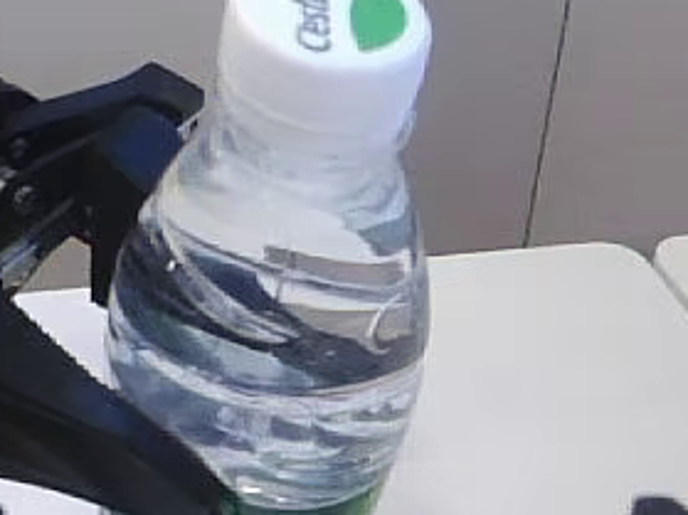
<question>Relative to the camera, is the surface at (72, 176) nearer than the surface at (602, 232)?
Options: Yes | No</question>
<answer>Yes</answer>
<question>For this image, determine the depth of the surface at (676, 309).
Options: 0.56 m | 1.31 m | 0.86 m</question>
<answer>0.86 m</answer>
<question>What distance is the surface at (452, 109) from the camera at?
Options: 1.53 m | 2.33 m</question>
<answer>1.53 m</answer>
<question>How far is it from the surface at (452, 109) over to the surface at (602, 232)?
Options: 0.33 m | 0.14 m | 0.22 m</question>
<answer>0.33 m</answer>
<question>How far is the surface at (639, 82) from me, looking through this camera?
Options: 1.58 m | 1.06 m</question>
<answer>1.58 m</answer>
